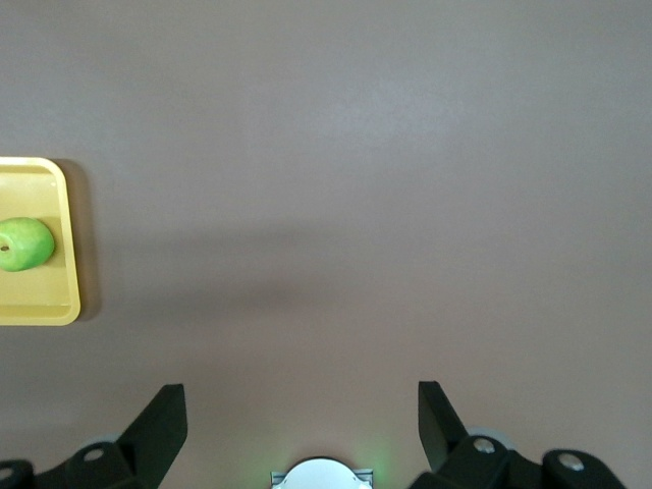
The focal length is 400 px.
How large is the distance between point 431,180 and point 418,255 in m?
0.119

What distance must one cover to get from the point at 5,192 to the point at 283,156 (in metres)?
0.439

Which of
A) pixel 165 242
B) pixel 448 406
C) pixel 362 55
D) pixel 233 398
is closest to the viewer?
pixel 448 406

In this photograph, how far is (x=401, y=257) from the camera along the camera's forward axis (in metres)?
0.634

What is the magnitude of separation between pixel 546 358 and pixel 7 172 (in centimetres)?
92.4

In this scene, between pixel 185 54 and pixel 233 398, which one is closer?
pixel 185 54

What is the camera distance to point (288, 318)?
657 mm

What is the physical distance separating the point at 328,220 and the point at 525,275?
33.3 cm

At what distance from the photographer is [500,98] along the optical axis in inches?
22.92

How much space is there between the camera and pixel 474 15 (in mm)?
558

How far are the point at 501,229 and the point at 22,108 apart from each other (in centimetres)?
75.8

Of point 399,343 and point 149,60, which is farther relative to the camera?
point 399,343

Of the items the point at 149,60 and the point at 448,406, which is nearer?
the point at 448,406

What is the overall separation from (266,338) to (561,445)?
1.866 ft

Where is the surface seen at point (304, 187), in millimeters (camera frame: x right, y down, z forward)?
(-38, -90, 611)

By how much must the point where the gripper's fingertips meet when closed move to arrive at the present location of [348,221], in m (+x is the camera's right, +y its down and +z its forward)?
(0.043, -0.098, 0.459)

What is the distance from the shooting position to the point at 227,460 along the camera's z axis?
71.7cm

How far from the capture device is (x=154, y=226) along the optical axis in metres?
0.625

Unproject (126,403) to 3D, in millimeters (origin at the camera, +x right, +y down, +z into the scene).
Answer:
(-357, 280, 693)

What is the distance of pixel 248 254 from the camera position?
0.634m

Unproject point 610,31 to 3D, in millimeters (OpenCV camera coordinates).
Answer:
(406, -309, 562)

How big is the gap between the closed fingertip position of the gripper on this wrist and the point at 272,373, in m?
0.546

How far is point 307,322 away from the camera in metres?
0.658

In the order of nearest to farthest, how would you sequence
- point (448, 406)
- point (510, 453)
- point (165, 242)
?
point (510, 453)
point (448, 406)
point (165, 242)

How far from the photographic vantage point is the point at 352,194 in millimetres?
613

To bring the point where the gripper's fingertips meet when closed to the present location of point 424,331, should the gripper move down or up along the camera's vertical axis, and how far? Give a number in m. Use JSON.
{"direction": "down", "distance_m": 0.084}

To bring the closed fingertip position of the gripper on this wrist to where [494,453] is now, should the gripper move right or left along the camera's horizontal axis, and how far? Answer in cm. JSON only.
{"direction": "right", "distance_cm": 5.3}
